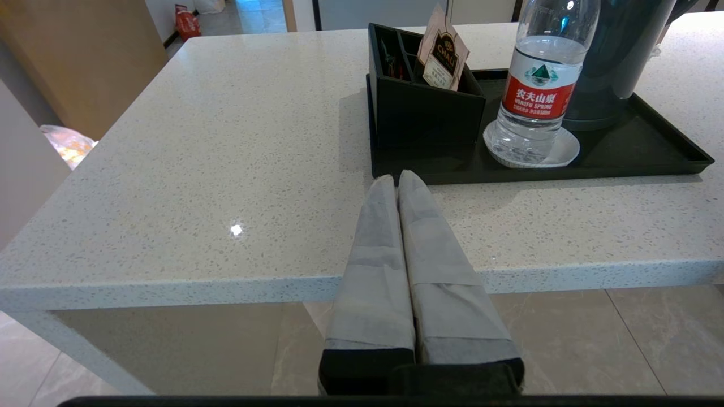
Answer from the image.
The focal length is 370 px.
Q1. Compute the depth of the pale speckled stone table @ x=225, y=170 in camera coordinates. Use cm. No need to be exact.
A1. Estimated at 42 centimetres.

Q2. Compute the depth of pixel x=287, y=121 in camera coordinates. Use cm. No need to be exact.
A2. Estimated at 49 centimetres.

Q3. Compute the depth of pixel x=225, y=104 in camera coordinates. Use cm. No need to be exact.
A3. Estimated at 53 centimetres.

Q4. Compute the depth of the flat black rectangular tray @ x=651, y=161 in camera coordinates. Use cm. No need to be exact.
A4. Estimated at 40 centimetres.

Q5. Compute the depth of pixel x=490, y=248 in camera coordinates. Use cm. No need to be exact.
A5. Estimated at 32 centimetres.

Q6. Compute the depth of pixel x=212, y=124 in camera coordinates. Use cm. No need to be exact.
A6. Estimated at 49 centimetres.

